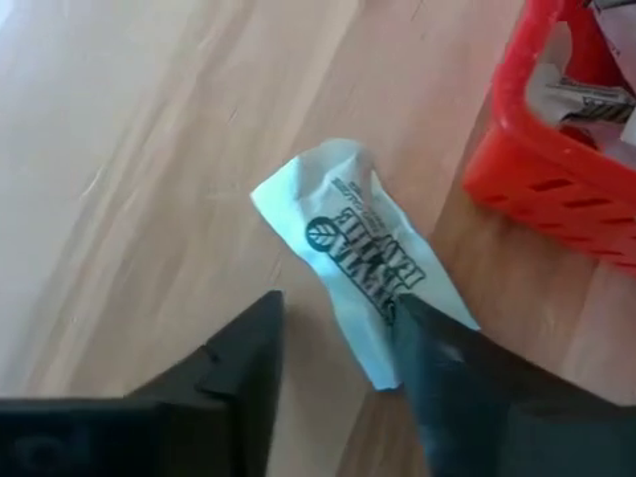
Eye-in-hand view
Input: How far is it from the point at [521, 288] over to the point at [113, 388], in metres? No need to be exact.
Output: 0.09 metres
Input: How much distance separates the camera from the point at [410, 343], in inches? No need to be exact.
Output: 4 inches
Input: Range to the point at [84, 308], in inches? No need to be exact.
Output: 4 inches
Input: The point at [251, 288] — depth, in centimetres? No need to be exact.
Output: 10 centimetres
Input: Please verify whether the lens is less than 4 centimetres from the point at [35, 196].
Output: nope
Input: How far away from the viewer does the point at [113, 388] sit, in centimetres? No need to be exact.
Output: 9 centimetres
